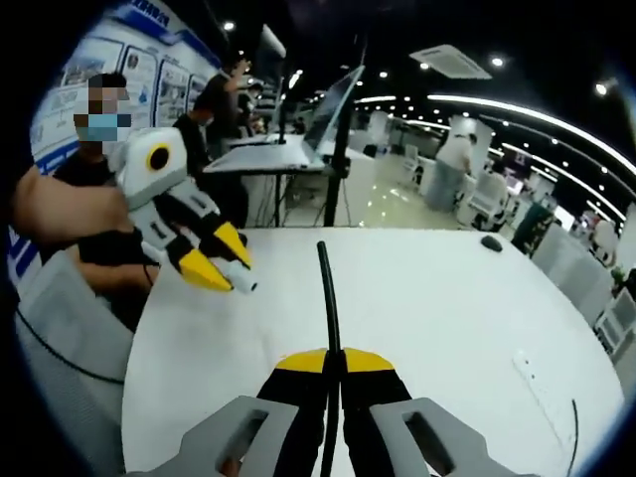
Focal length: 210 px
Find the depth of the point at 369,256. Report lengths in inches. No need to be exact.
17 in
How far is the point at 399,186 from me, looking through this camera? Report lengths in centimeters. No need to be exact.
403 cm
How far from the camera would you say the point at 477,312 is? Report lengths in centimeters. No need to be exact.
32 cm
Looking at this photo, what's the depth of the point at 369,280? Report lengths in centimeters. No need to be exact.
37 cm
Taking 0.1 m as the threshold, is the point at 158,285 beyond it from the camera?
yes
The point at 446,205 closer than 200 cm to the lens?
no
